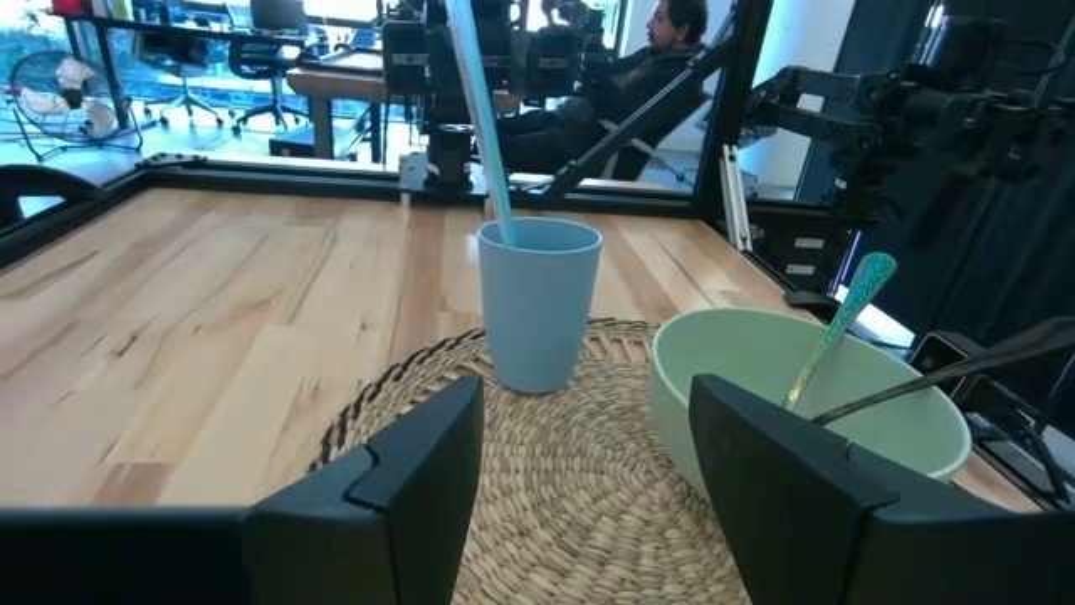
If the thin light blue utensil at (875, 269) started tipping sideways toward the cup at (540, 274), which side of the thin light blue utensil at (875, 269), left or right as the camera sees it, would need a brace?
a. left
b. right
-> a. left
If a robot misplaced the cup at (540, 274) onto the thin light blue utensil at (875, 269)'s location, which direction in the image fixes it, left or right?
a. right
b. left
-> b. left
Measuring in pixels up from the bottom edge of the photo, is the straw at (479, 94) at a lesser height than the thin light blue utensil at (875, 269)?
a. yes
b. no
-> b. no
